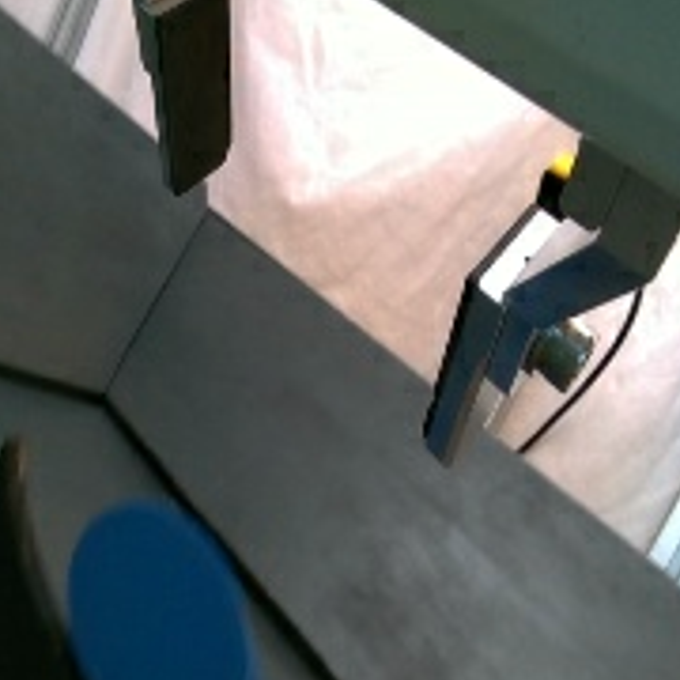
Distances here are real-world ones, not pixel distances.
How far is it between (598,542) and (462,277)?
9.30 inches

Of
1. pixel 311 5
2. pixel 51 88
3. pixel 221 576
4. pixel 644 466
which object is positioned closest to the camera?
pixel 221 576

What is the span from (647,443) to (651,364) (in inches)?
1.97

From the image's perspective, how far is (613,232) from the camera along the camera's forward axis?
93 mm

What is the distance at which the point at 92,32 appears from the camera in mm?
912

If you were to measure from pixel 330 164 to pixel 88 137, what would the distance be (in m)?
0.273

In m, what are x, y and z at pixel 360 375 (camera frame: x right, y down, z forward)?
(0.016, 0.022, 0.483)

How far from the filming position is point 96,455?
381mm

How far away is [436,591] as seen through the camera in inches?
14.68

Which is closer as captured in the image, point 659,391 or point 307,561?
point 307,561

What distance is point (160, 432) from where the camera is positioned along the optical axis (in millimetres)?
431

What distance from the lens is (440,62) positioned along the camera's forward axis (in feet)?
2.086

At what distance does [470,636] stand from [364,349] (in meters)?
0.202

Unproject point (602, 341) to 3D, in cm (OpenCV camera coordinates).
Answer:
(22.9, 0.2, 54.7)

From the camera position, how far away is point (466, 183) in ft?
1.977

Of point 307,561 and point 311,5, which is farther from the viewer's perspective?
point 311,5

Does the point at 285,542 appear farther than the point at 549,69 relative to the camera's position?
Yes

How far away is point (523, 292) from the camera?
0.105m

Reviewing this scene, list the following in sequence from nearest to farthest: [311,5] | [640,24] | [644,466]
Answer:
[640,24] → [644,466] → [311,5]

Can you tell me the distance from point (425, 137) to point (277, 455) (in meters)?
0.323

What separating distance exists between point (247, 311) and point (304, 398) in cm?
9.3

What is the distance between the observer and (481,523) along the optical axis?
0.408m

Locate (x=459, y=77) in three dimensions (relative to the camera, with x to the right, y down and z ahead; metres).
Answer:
(0.117, -0.196, 0.624)
